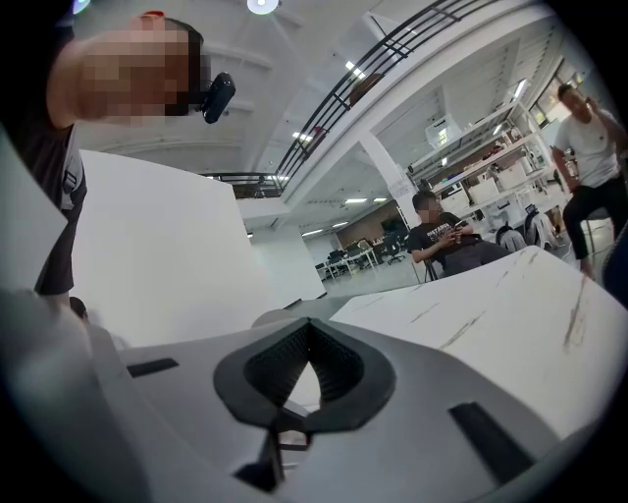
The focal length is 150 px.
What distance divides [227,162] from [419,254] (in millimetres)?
6850

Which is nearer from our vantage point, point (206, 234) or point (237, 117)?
point (206, 234)

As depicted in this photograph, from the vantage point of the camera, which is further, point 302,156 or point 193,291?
point 302,156

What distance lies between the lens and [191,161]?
4076mm

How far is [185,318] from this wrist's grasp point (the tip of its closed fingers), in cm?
118.0

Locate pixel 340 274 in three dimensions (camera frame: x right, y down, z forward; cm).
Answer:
(115.7, 114.9, 640.7)

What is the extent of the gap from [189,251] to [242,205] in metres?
2.36

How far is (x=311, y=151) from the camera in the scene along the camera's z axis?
2911mm

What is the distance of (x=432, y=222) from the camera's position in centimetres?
102.2

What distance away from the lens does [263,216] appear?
3.23 m

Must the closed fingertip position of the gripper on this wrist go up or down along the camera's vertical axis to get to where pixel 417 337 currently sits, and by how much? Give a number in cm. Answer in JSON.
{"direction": "down", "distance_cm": 11.9}

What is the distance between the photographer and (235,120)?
11.664ft

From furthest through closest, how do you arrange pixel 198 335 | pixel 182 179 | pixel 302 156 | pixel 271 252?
pixel 271 252 > pixel 302 156 > pixel 182 179 > pixel 198 335

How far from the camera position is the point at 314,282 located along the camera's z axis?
4.69m

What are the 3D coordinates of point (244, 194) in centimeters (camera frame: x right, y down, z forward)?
(-182.2, -144.1, 361.5)

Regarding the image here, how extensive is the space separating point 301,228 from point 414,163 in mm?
4280

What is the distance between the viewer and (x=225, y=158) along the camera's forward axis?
4.79 m

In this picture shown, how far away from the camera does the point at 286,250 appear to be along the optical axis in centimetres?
453.9

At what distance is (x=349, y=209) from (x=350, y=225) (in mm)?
925

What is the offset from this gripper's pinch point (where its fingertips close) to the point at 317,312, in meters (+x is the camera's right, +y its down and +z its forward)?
(0.084, 1.250, 2.757)

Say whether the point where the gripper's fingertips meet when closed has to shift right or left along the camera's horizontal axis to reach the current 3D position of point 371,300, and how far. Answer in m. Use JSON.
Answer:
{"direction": "right", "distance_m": 0.226}

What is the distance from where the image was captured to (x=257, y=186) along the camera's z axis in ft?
12.17

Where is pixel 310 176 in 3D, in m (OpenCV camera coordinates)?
(-0.061, -1.457, 2.835)

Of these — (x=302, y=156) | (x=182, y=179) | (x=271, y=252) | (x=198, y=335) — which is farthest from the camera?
(x=271, y=252)

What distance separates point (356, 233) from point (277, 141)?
194.22 inches

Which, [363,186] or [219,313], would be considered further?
[363,186]

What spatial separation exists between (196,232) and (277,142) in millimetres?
5632
